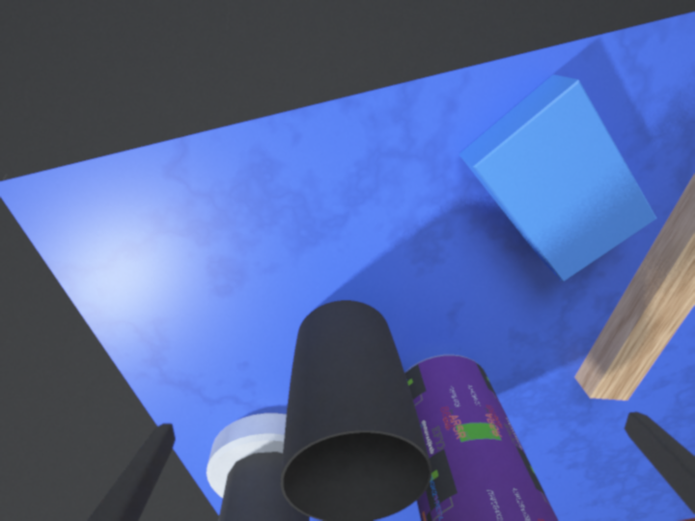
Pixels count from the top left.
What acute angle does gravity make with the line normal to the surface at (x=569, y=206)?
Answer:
0°.
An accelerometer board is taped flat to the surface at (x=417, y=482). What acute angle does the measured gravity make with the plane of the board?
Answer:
0°.
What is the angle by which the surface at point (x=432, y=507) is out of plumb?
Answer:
0°.
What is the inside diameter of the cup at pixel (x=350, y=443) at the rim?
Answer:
2.5 inches.
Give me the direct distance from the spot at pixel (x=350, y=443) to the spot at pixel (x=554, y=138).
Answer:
7.5 inches.
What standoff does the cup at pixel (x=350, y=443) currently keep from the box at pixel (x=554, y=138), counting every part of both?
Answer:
3.6 inches.
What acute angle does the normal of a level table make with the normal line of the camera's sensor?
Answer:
30°.
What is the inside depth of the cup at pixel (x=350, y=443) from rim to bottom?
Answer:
3.7 inches.
